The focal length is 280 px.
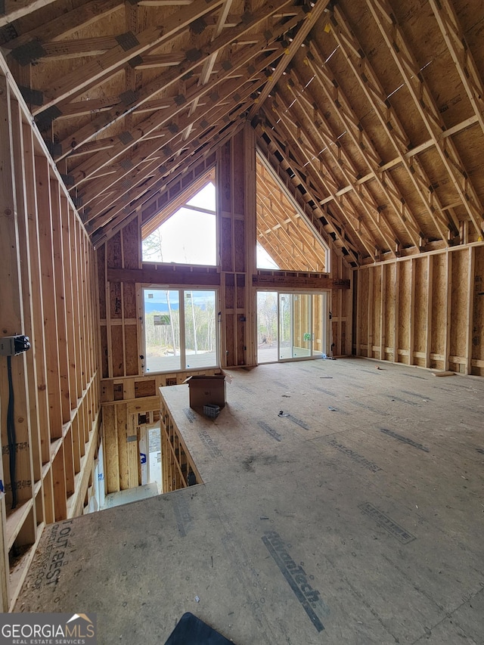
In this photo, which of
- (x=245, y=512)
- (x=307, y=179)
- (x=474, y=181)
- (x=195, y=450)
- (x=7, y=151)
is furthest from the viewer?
(x=307, y=179)

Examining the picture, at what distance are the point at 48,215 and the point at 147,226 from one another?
4884 mm

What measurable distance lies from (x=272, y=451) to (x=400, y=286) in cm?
688

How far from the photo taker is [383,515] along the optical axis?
2.06 metres

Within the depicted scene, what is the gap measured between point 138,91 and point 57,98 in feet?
3.06

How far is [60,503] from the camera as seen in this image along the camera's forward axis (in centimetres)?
262

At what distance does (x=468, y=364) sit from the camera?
21.0ft

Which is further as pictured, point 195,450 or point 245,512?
point 195,450

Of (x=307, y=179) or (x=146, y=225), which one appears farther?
(x=307, y=179)

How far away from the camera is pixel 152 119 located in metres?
3.16

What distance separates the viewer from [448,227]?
21.7 ft

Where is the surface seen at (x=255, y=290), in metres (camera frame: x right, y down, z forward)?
(0.38, -0.91, 7.95)

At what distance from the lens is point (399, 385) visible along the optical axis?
570 cm

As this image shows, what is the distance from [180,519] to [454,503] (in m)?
2.16

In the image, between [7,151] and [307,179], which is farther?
[307,179]

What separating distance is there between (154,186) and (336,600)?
263 inches

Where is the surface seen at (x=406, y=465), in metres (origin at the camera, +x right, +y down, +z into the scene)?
(1.63, 1.41, 2.73)

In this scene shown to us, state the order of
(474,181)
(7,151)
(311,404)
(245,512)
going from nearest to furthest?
1. (7,151)
2. (245,512)
3. (311,404)
4. (474,181)

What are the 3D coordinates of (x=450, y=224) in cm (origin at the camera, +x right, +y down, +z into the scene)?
(499, -235, 661)

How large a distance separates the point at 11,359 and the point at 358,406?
4403 mm

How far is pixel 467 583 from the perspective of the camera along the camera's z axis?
1.54 m

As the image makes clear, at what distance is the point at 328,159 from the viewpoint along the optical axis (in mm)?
7379

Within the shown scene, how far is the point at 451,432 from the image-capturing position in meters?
3.47
